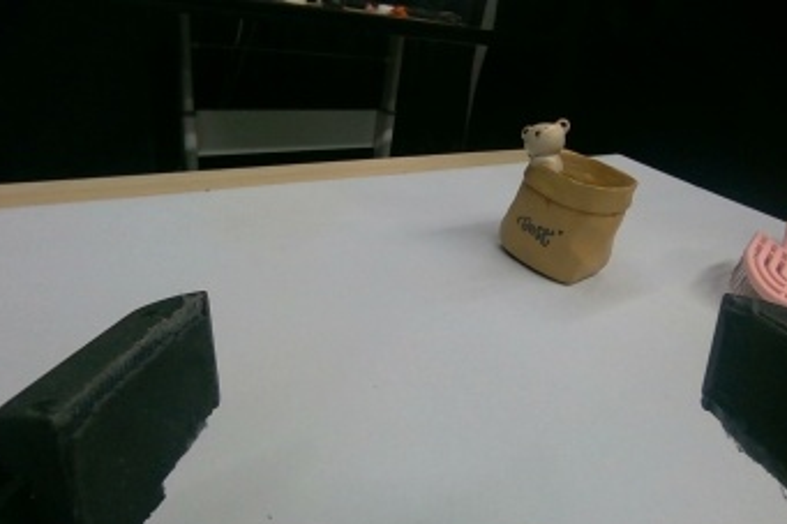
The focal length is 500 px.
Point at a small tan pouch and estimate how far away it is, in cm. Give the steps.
Location: (559, 225)
Edge pixels: (517, 193), (612, 236)
Size in the image = √((612 − 517)² + (236 − 193)²) = 104 px
Real size ≈ 7.3 cm
Depth = focal length × real size ÷ size in the image = 500 × 7.3 ÷ 104 = 35.1 cm
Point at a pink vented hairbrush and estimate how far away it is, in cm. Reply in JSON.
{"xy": [776, 275], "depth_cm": 36.7}
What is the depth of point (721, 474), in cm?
23.3
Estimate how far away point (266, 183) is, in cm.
47.5
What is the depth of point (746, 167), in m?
1.269
